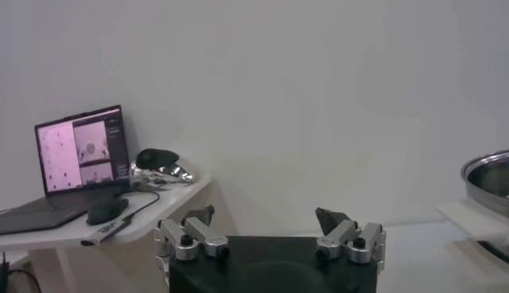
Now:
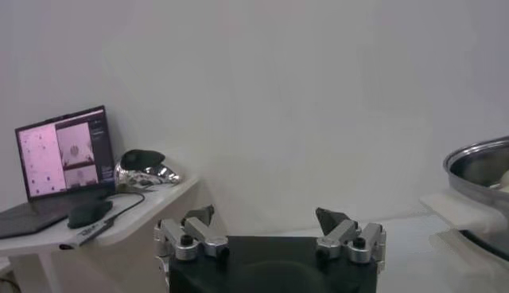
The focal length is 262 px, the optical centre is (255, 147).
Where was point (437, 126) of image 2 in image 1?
[452, 132]
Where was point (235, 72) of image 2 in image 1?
[249, 74]
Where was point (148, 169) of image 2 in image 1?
[162, 168]
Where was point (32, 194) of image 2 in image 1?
[49, 189]
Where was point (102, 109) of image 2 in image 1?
[119, 108]
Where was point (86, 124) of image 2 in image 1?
[102, 123]
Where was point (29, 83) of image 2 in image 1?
[48, 81]
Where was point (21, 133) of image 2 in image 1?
[40, 130]
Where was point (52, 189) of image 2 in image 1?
[69, 185]
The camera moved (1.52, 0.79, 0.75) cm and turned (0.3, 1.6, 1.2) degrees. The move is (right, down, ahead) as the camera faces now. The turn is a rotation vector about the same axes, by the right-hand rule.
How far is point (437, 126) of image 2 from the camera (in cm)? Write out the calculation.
Match in image 1: (452, 132)
Lens distortion: small
Without the rotation = (452, 132) rotated by (-0.3, -1.6, -1.2) degrees = (440, 130)
Parallax in y = 130 − 126 = 4 px, too small to triangulate
Depth by eye ≈ 61.2 cm
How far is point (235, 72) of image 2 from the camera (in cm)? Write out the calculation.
Match in image 1: (249, 74)
Lens distortion: small
Without the rotation = (249, 74) rotated by (-0.3, -1.6, -1.2) degrees = (240, 76)
Parallax in x = 240 − 235 = 5 px, too small to triangulate
Depth by eye ≈ 70.0 cm
